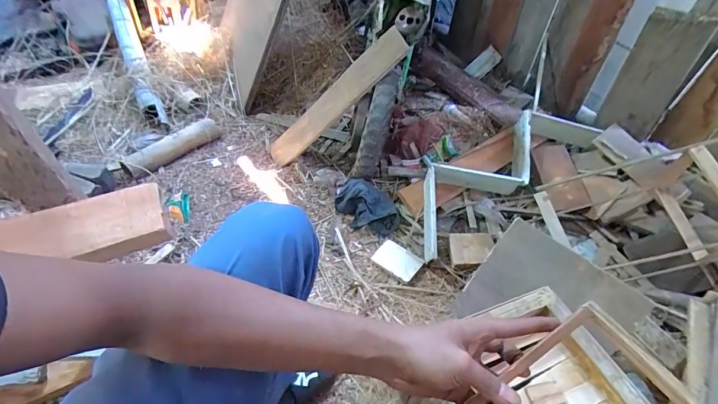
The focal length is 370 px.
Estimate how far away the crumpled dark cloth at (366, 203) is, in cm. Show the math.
Edges: (342, 184), (391, 233)
Physical size ≈ 20.2 cm
Apparent size = √((391 - 342)² + (233 - 184)²) = 69 px
Depth = focal length × physical size / apparent size = 370 × 20.2 / 69 = 108.3 cm
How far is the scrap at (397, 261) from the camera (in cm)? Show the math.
Edges: (378, 248), (416, 273)
Physical size ≈ 12.4 cm
Apparent size = √((416 - 378)² + (273 - 248)²) = 45 px
Depth = focal length × physical size / apparent size = 370 × 12.4 / 45 = 102.0 cm
